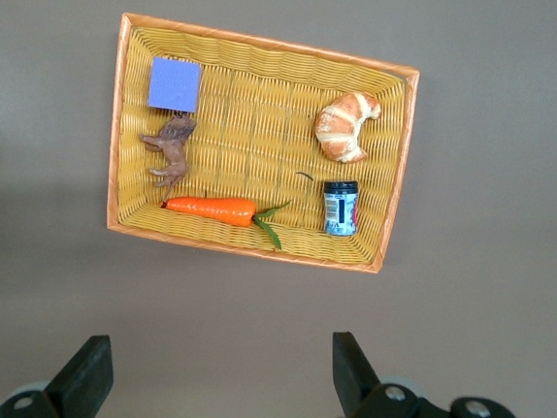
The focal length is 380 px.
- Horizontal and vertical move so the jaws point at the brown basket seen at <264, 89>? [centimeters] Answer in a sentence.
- The horizontal and vertical correction to target the brown basket seen at <264, 89> is 3.7 centimetres right and 17.9 centimetres up.
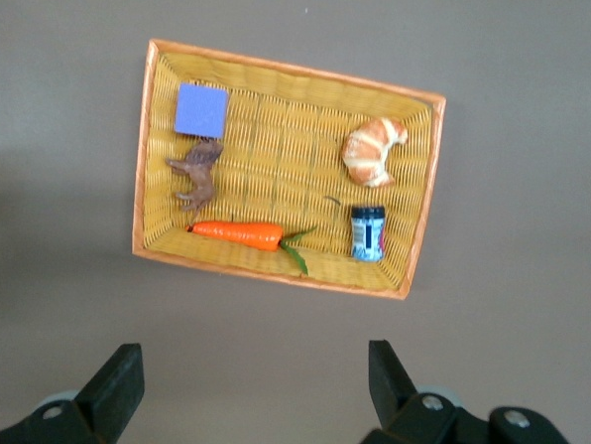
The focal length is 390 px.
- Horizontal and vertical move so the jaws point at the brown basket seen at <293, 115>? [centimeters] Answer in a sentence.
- The horizontal and vertical correction to target the brown basket seen at <293, 115> is 2.9 centimetres right and 14.6 centimetres up.
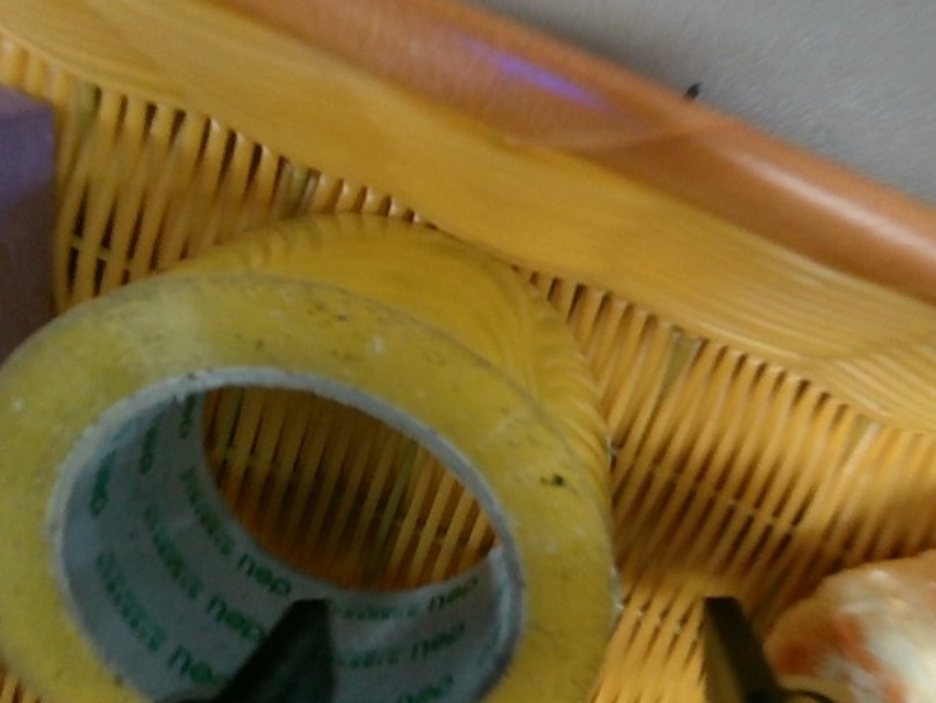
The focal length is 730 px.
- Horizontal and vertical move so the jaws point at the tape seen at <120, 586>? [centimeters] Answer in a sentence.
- The horizontal and vertical correction to target the tape seen at <120, 586> is 7.8 centimetres left and 1.6 centimetres up.
